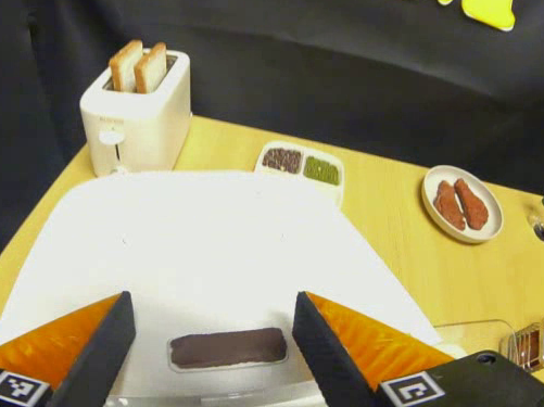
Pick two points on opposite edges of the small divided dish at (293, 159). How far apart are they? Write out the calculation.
Actual size ≈ 15.3 cm
Opposite edges: (262, 150), (343, 184)
Size in pixels = sqrt((343 - 262)^2 + (184 - 150)^2) = 88 px
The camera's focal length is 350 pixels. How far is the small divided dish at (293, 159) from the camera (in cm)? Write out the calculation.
Distance = focal length * actual size / size in pixels = 350 * 15.3 / 88 = 60.9 cm
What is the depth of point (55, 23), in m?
0.612
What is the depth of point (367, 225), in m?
0.495
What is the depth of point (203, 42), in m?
0.626
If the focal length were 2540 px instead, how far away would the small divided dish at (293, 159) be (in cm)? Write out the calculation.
Distance = focal length * actual size / size in pixels = 2540 * 15.3 / 88 = 441.6 cm
